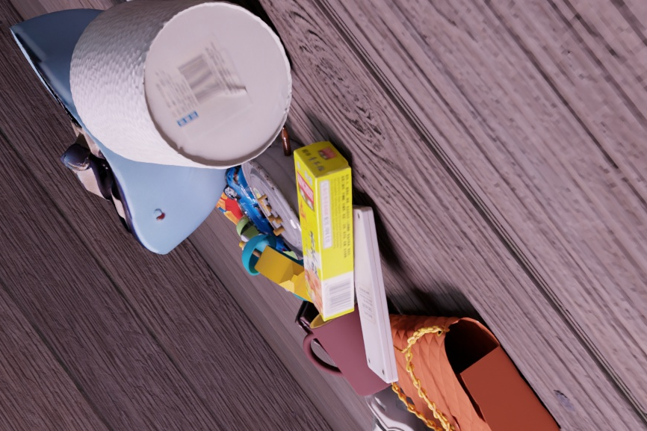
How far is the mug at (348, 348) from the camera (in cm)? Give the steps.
Endpoints: (302, 303), (390, 385)
Actual size ~ 11.9 cm
Size in the image = sqrt((390 - 302)**2 + (385 - 303)**2) = 120 px
Focal length ~ 690 px
Distance from the camera = focal length * actual size / size in the image = 690 * 11.9 / 120 = 68.4 cm
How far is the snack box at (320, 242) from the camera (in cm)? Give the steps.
Endpoints: (320, 141), (335, 317)
Actual size ~ 13.8 cm
Size in the image = sqrt((335 - 320)**2 + (317 - 141)**2) = 177 px
Distance from the camera = focal length * actual size / size in the image = 690 * 13.8 / 177 = 53.8 cm
